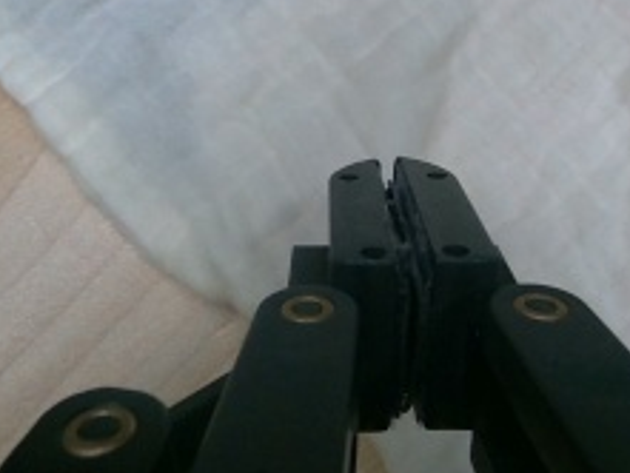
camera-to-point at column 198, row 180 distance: 12.6 centimetres
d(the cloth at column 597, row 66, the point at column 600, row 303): 4.9 centimetres
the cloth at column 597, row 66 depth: 12.5 centimetres
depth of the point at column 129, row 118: 12.9 centimetres
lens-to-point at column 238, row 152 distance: 12.6 centimetres
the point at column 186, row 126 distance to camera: 12.8 centimetres
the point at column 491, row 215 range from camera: 12.0 centimetres
